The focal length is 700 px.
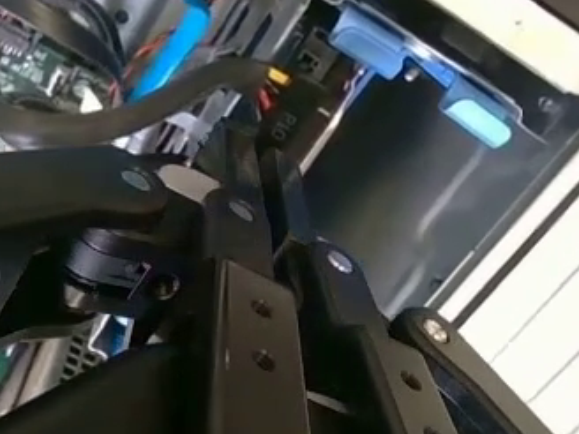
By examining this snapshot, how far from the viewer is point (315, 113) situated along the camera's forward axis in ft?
0.53

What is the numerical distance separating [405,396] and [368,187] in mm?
161

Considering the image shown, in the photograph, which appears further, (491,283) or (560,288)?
(560,288)

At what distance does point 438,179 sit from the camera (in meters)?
0.21

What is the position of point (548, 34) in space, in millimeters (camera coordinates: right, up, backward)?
(51, 36, -142)

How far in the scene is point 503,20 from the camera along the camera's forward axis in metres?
0.14

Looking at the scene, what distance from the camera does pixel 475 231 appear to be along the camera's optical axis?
0.597 ft

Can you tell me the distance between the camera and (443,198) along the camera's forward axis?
0.21 metres

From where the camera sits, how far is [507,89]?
6.37 inches

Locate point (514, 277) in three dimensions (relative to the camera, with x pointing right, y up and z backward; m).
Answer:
(0.115, -0.031, -0.372)

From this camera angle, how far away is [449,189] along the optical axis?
20.6 centimetres

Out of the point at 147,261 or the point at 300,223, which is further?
the point at 300,223

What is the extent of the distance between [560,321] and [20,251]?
1.148 ft

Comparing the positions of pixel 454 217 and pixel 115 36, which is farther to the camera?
pixel 115 36

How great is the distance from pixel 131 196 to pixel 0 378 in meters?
0.24

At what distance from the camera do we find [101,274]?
0.11 metres

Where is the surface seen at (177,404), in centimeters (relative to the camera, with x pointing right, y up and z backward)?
(-1.3, -2.2, -8.2)

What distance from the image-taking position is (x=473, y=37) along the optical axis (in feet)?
0.49

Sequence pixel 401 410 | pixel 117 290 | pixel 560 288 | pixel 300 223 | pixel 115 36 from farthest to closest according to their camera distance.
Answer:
pixel 560 288 → pixel 115 36 → pixel 300 223 → pixel 117 290 → pixel 401 410

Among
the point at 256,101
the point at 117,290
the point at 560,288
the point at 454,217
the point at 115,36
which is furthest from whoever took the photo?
the point at 560,288

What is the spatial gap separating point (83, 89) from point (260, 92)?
157mm

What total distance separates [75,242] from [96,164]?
0.01 metres
